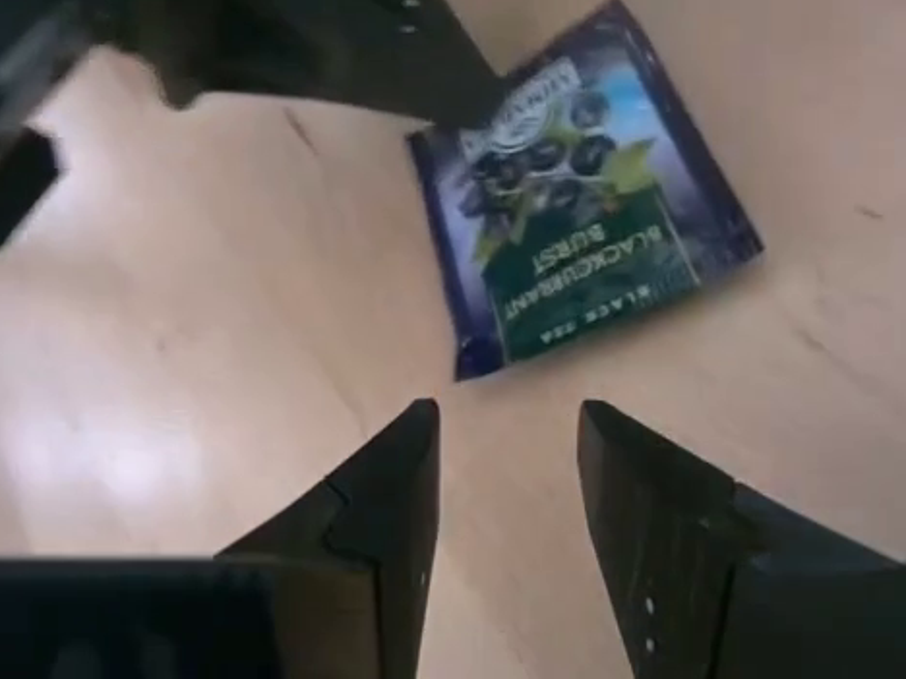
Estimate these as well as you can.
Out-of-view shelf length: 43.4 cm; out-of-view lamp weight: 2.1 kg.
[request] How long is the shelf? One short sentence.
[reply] The shelf is 43.4 cm long.
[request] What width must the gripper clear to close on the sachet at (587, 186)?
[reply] Approximately 2.5 inches.
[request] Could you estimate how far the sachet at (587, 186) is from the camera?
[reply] That's 5.5 inches.
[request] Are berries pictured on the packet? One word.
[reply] Yes
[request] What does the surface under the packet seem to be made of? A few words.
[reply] Light-coloured wood
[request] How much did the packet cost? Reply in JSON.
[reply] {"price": null, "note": "can't tell from the photo"}
